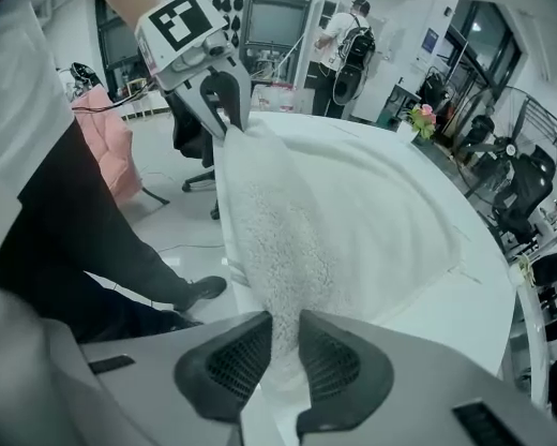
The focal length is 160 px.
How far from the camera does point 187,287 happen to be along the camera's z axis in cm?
66.8

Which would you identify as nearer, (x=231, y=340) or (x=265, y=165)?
(x=231, y=340)

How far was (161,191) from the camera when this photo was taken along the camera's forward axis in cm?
115.9

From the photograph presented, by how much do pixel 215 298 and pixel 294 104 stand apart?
8.518 ft

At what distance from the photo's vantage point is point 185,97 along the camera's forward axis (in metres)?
0.164

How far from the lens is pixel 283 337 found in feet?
0.331

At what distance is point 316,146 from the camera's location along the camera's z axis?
10.98 inches

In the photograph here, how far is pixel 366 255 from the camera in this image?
0.157m

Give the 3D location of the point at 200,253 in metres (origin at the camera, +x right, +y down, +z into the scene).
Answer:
(-0.467, 0.179, 0.917)

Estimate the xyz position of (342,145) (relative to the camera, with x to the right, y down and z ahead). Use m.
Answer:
(0.129, -0.161, 0.303)

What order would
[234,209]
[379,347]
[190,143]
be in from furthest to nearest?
1. [190,143]
2. [234,209]
3. [379,347]

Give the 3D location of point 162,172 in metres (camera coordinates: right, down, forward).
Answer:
(-1.065, -0.473, 1.297)

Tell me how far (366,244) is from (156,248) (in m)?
1.127

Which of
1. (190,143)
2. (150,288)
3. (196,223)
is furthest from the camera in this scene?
(196,223)

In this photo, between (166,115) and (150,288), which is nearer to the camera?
(150,288)

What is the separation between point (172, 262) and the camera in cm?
85.3

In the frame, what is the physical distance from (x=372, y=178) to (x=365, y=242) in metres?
0.147

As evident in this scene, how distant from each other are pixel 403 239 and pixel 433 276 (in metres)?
0.065

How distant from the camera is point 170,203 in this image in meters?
1.104

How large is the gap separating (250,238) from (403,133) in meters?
0.637

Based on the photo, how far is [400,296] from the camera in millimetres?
132

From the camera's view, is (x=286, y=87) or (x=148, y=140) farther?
(x=286, y=87)
